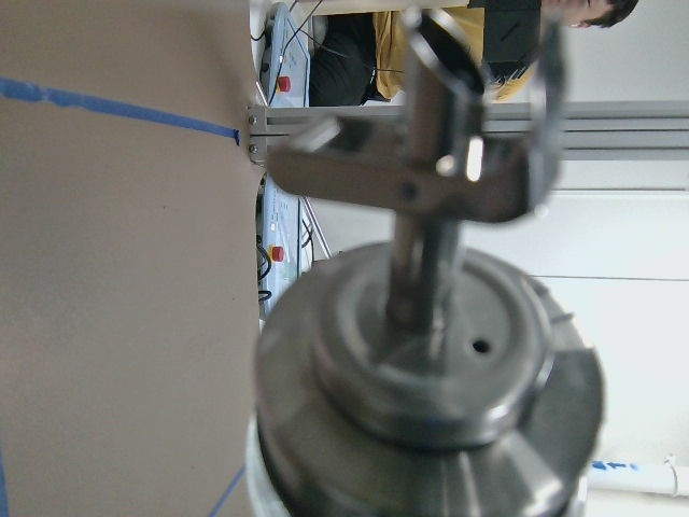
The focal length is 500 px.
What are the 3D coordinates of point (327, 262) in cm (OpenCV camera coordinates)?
(-0.6, 0.2, 15.6)

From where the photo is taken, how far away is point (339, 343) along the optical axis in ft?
0.428

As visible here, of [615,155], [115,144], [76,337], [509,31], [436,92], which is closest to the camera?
[436,92]

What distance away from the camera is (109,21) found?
0.343 metres

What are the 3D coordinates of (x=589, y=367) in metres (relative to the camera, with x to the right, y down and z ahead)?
(0.066, 0.030, 0.134)

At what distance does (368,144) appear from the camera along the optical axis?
0.135 meters

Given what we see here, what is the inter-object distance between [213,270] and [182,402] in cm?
13.4

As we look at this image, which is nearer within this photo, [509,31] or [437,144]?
[437,144]

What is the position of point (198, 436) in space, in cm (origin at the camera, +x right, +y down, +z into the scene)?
(-14.6, 17.9, 49.5)

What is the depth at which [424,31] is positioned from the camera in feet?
0.351

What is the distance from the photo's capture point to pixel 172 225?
0.436 meters

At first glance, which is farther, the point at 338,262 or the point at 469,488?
the point at 338,262

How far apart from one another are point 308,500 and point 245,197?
1.686ft

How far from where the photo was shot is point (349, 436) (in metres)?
0.122

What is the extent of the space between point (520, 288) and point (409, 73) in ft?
0.232

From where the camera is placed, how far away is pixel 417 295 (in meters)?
0.129

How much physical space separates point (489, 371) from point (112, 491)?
0.342m

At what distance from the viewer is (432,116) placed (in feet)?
0.351

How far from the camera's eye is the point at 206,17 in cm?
48.8

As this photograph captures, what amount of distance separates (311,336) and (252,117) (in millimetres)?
498

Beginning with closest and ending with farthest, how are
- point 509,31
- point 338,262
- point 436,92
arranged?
point 436,92, point 338,262, point 509,31

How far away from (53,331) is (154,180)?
15.2cm

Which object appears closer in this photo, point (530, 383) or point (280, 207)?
point (530, 383)
